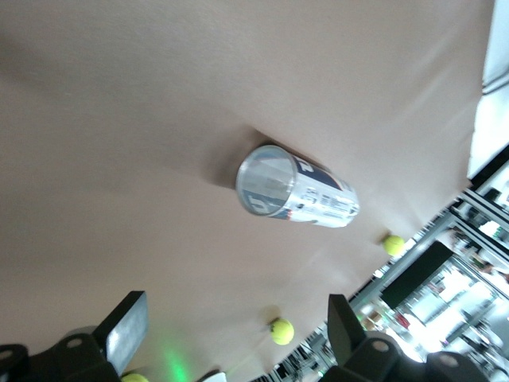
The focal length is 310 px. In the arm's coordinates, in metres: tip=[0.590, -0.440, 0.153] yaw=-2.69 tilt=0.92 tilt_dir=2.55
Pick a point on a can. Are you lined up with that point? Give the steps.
Can: pixel (296, 193)
Where the gripper would land if lowered straight down: (132, 148)
Gap right in the picture ~ 0.123 m
Gap up in the picture ~ -0.071 m
Picture right, in the arm's axes = (cos(yaw), sin(yaw)) = (cos(-2.69), sin(-2.69)) = (-0.900, -0.436)
Picture up, in the arm's axes = (-sin(yaw), cos(yaw)) = (0.436, -0.900)
Move = gap right * picture right + gap up * picture up = 0.123 * (-0.900, -0.436) + (-0.071) * (0.436, -0.900) = (-0.142, 0.010) m
New position = tip + move = (0.590, -0.440) + (-0.142, 0.010) = (0.448, -0.430) m
Length of the move = sqrt((-0.142)**2 + 0.010**2) = 0.142 m
Lined up (within 0.02 m)? 0.142 >= 0.02, so no
